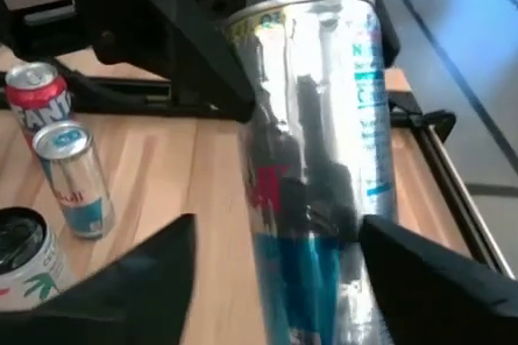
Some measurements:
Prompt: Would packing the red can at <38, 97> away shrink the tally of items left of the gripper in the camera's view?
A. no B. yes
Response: B

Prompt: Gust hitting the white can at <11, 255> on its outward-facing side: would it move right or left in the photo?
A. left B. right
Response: B

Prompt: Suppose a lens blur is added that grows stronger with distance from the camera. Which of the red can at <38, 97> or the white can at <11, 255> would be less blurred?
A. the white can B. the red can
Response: A

